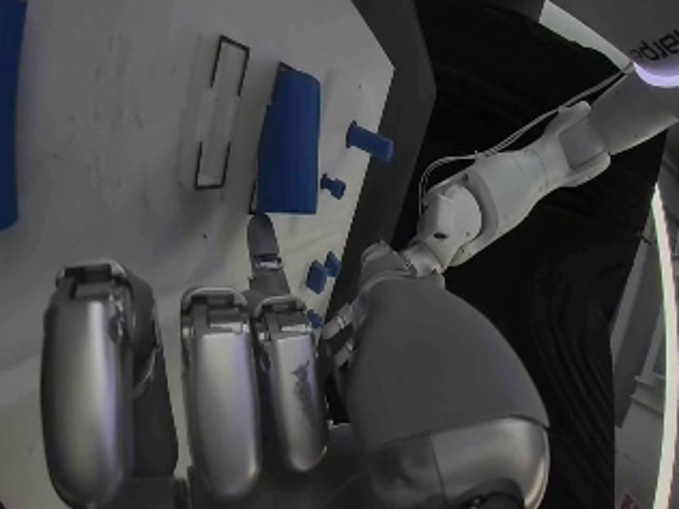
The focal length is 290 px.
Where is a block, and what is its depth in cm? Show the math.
Pixel: (286, 138)
Edge pixels: (261, 137), (319, 141)
Size in pixels = sqrt((319 - 261)^2 + (141 - 137)^2) = 58 px
Real size ≈ 3.0 cm
Distance = focal length * real size / size in pixels = 290 * 3.0 / 58 = 15.0 cm
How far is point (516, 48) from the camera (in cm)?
105.5
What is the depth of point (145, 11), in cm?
7.6
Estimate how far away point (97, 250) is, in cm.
9.4
